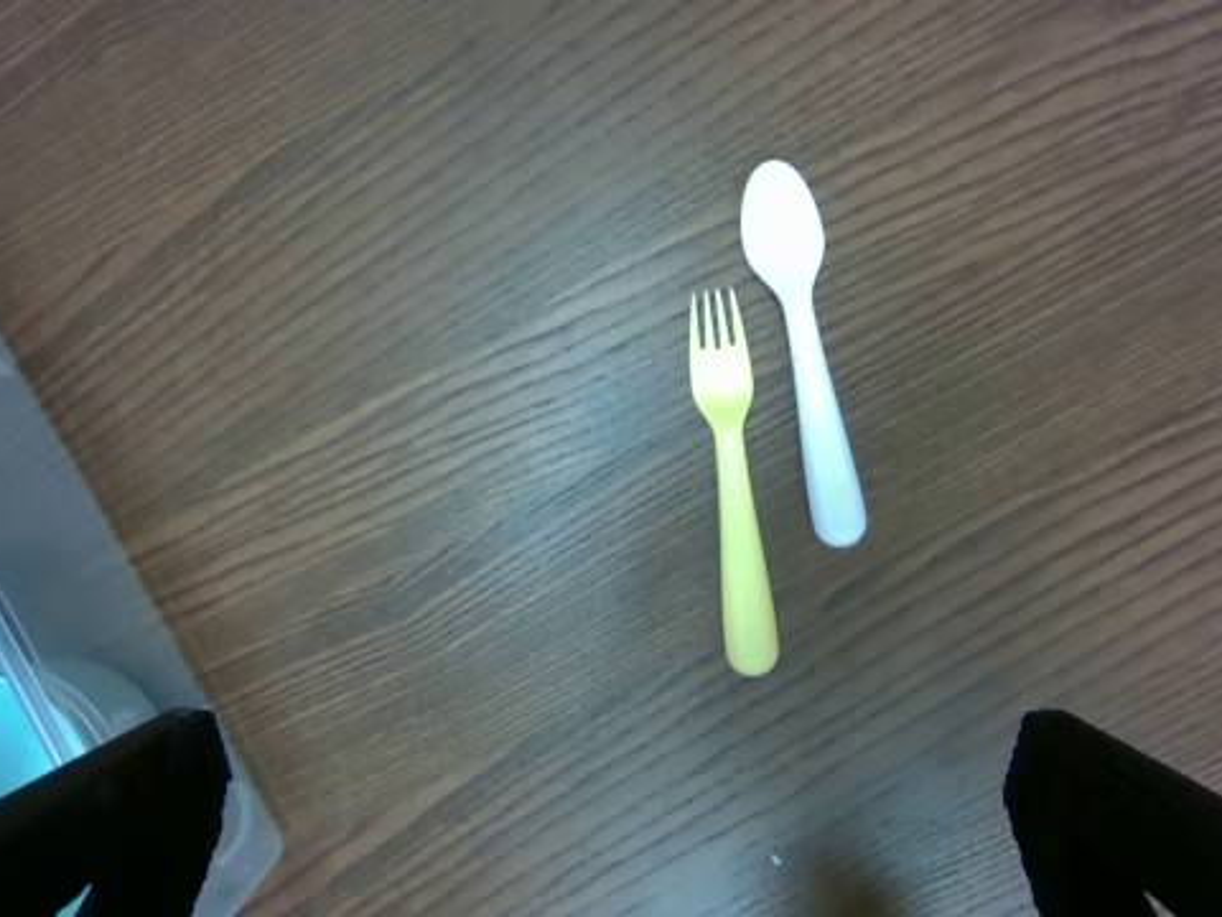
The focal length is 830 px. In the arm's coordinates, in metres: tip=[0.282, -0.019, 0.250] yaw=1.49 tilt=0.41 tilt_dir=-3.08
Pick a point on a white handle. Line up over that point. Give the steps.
White handle: at (828, 459)
Where the gripper would land: (645, 524)
Offset right in the picture ≈ 0.076 m
Offset up in the picture ≈ 0.028 m
Picture right, in the arm's axes = (cos(yaw), sin(yaw)) = (cos(1.49), sin(1.49)) = (0.081, 0.997)
Picture up, in the arm's axes = (-sin(yaw), cos(yaw)) = (-0.997, 0.081)
Move = offset right · picture right + offset up · picture up = 0.076 · (0.081, 0.997) + 0.028 · (-0.997, 0.081) = (-0.022, 0.078) m
Goal = tip + move = (0.282, -0.019) + (-0.022, 0.078) = (0.260, 0.059) m
Distance to move = √((-0.022)² + 0.078²) = 0.081 m
Lined up before the move (within 0.02 m)? 0.081 ≥ 0.02, so no
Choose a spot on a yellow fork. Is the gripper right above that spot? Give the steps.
Yellow fork: at (721, 365)
Where the gripper would land: (645, 524)
Offset right in the picture ≈ 0.032 m
Offset up in the picture ≈ 0.067 m
Picture right, in the arm's axes = (cos(yaw), sin(yaw)) = (cos(1.49), sin(1.49)) = (0.081, 0.997)
Picture up, in the arm's axes = (-sin(yaw), cos(yaw)) = (-0.997, 0.081)
Move = offset right · picture right + offset up · picture up = 0.032 · (0.081, 0.997) + 0.067 · (-0.997, 0.081) = (-0.064, 0.037) m
Goal = tip + move = (0.282, -0.019) + (-0.064, 0.037) = (0.218, 0.018) m
Distance to move = √((-0.064)² + 0.037²) = 0.074 m
Lined up (within 0.02 m)? 0.074 ≥ 0.02, so no
